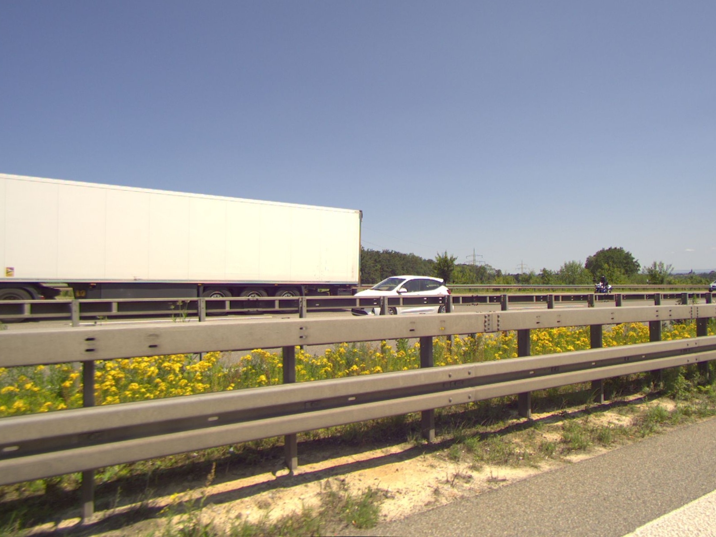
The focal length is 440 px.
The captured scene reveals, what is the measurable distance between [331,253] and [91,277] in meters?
8.15

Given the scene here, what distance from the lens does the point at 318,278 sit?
1707 centimetres

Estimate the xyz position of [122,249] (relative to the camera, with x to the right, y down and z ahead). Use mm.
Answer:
(-7308, -571, 13628)

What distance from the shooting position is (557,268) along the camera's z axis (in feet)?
178

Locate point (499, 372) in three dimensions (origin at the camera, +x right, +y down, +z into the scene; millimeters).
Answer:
(1280, 906, 4007)

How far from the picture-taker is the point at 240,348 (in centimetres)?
291

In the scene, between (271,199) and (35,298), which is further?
(271,199)

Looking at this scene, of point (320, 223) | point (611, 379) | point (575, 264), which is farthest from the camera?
point (575, 264)

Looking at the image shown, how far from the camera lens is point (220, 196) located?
15.1 metres

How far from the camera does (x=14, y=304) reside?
4.53 meters

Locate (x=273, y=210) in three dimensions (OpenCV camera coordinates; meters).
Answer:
(-3.09, -2.06, 16.12)

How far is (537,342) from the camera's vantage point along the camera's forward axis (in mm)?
6218

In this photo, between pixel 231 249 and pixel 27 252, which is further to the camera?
pixel 231 249

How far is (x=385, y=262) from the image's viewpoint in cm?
1868

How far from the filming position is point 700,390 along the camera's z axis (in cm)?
571

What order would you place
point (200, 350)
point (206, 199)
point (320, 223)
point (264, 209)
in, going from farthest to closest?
point (320, 223) → point (264, 209) → point (206, 199) → point (200, 350)

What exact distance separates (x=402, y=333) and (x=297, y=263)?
43.4 feet

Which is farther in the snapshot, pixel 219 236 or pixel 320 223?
pixel 320 223

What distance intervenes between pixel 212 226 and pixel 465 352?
10.9 m

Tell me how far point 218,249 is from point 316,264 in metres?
3.73

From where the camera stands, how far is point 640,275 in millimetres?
55528

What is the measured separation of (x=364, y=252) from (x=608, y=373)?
13.6 m

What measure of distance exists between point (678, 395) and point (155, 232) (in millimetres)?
13807
